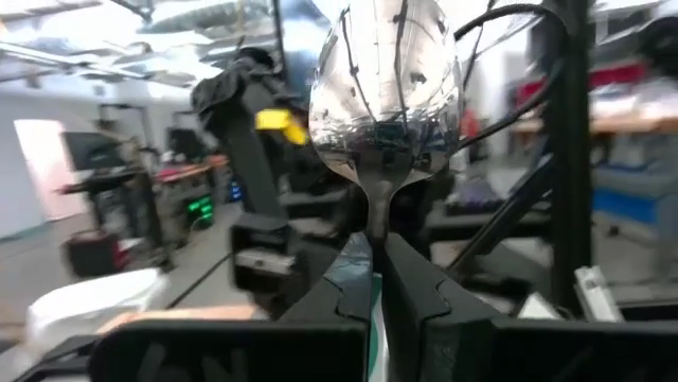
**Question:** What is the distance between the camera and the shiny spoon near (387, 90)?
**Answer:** 10.2 cm

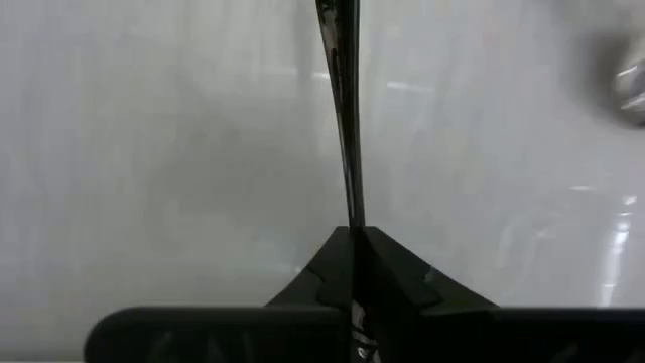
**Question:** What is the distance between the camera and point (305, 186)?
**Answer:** 12.9 cm

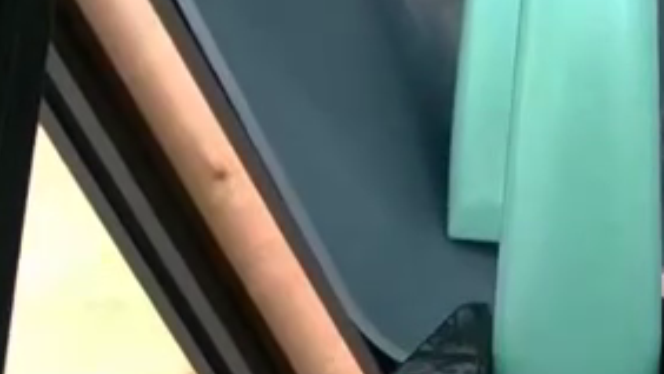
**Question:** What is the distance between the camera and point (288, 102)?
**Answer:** 19.6 cm

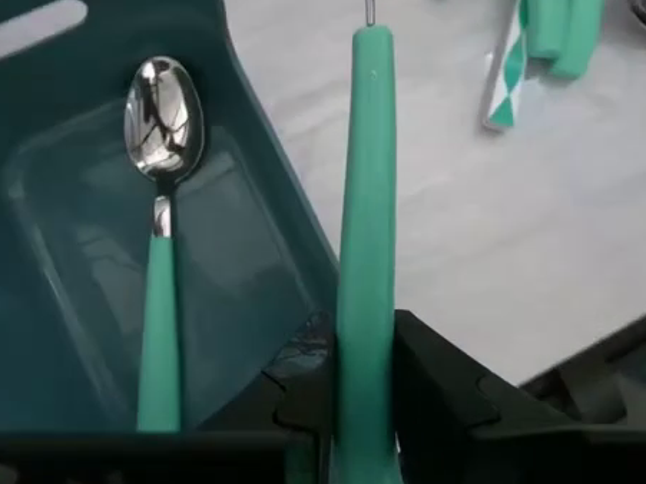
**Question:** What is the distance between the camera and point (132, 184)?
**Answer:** 23.4 cm

